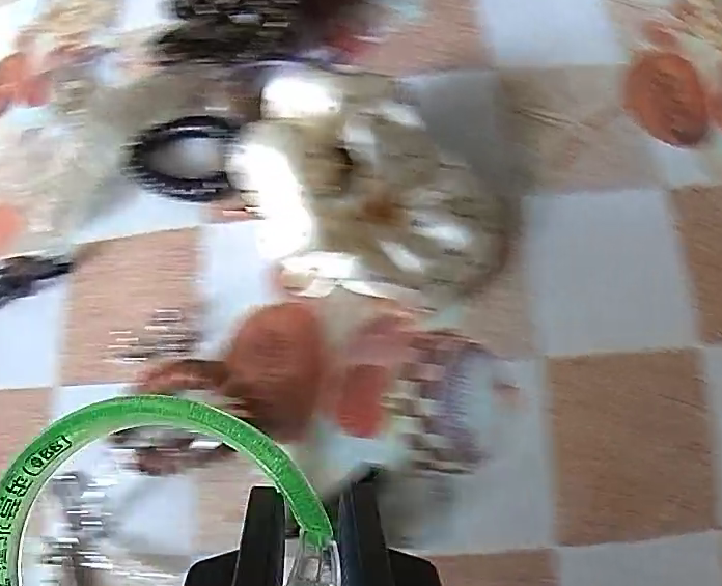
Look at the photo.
Measure the straight-line distance from the point at (142, 296) to the point at (250, 301). (in inches)
1.9 inches
Report the depth difference of the point at (156, 138) with respect to the point at (86, 583). (in inches)
2.5 inches
Based on this photo, what's the distance between the point at (156, 138) and the point at (406, 584), in inches?
9.4 inches
Of the point at (142, 296) and the point at (586, 433), which one is farther from the camera?
the point at (142, 296)
